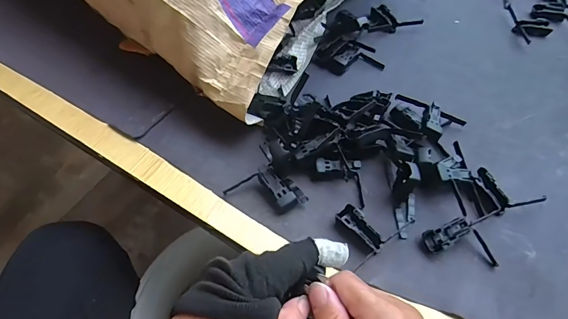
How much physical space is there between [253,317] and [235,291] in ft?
0.059

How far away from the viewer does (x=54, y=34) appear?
1.576 feet

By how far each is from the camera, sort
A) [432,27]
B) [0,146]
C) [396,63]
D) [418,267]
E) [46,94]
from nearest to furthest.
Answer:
[418,267], [46,94], [396,63], [432,27], [0,146]

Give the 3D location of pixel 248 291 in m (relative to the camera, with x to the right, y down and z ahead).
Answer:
(-0.021, 0.080, 0.223)

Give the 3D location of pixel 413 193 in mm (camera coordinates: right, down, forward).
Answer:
(129, 34, 369)

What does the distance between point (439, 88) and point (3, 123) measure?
0.688 m

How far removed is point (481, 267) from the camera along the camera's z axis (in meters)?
0.331

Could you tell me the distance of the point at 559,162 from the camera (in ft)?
1.296

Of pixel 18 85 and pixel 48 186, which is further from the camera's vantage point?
pixel 48 186

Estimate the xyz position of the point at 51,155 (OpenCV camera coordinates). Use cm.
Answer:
(-47.6, -0.8, 75.7)

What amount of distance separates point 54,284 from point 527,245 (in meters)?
0.478

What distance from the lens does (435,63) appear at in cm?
48.2

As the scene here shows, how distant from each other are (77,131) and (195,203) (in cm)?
16.1

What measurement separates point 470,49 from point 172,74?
398mm

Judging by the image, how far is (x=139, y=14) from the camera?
14.92 inches

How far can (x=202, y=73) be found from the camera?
1.174 feet

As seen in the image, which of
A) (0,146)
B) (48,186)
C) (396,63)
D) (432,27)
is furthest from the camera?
(48,186)

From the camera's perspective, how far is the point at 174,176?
37.1cm

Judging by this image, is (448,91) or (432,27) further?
(432,27)

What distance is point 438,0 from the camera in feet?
1.843

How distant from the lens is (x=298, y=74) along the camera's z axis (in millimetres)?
451

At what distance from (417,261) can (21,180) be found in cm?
74.7

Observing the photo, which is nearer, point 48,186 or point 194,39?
point 194,39
